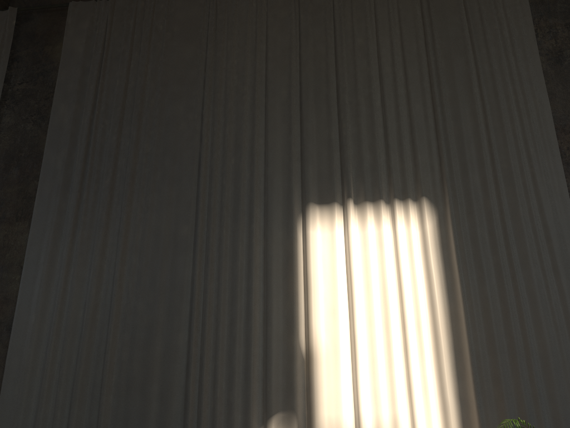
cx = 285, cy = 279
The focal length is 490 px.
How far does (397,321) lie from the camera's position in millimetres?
6378

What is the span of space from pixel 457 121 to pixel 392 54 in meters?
1.54

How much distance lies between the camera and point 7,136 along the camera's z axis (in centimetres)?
812

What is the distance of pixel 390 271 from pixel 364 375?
143 cm

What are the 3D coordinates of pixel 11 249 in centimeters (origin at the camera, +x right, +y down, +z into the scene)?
(-415, -47, 744)

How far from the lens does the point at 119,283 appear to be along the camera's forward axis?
22.5 ft

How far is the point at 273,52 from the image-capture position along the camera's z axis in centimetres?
786

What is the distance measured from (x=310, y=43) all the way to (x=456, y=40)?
2266mm

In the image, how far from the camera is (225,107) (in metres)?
7.63

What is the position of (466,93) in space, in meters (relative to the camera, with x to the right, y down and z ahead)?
(2.70, -2.77, 7.27)

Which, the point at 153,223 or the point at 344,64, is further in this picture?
the point at 344,64

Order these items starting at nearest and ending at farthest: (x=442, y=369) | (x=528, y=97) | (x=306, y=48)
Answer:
(x=442, y=369) → (x=528, y=97) → (x=306, y=48)

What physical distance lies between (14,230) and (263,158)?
157 inches

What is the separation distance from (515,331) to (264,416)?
330 cm

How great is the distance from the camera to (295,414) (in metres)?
6.05

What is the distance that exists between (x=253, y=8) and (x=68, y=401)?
6828mm

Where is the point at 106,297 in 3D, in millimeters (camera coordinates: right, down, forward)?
(-2505, 240, 6869)

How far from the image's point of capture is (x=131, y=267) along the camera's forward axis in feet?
22.8

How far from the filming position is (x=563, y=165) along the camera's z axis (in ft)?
22.7

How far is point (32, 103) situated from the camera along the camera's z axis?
27.2 feet

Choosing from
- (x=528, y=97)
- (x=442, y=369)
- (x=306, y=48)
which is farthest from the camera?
(x=306, y=48)

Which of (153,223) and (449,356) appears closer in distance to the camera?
(449,356)

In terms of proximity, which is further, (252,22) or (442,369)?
(252,22)
